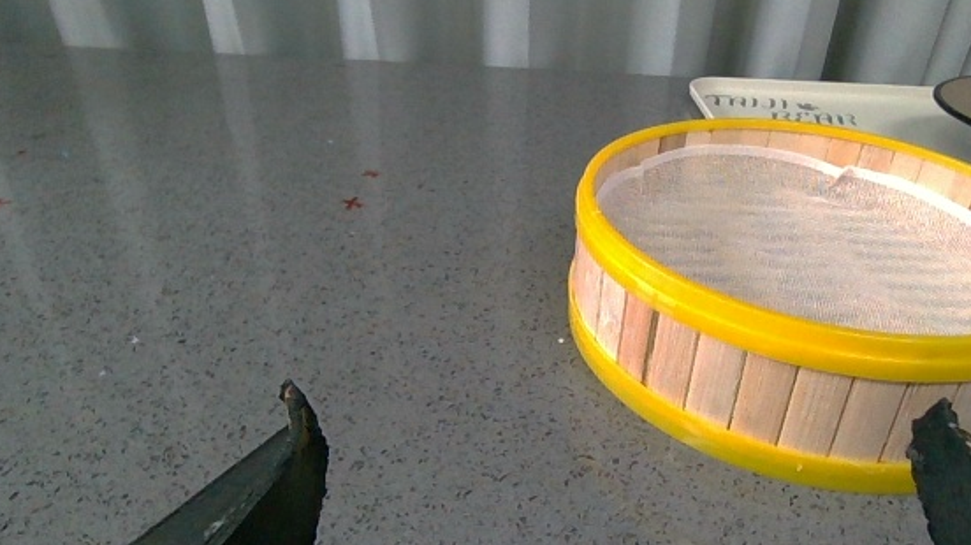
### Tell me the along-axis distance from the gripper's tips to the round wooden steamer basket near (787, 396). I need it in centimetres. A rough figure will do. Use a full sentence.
Along the tool axis, the round wooden steamer basket near (787, 396) sits beyond the tool tip by 11 cm.

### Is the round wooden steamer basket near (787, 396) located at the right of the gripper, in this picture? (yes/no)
yes

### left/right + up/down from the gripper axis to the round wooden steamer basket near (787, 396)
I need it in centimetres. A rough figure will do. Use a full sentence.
It's 7 cm right and 8 cm down in the gripper's frame.

